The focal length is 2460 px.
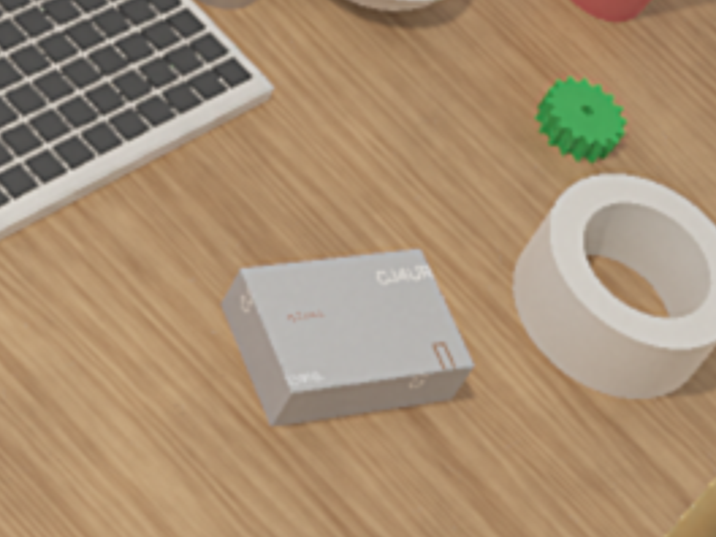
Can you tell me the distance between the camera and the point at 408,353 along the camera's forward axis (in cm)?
121.7

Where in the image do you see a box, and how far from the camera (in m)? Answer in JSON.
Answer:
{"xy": [345, 337], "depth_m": 1.209}

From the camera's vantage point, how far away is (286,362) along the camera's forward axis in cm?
118.6

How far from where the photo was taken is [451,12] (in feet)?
4.678

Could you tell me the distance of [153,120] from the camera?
4.161 feet

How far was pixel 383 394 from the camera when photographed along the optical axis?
1.217 m

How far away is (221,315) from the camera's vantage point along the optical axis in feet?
4.038

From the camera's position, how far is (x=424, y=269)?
1254mm

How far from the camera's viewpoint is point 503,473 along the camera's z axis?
48.67 inches
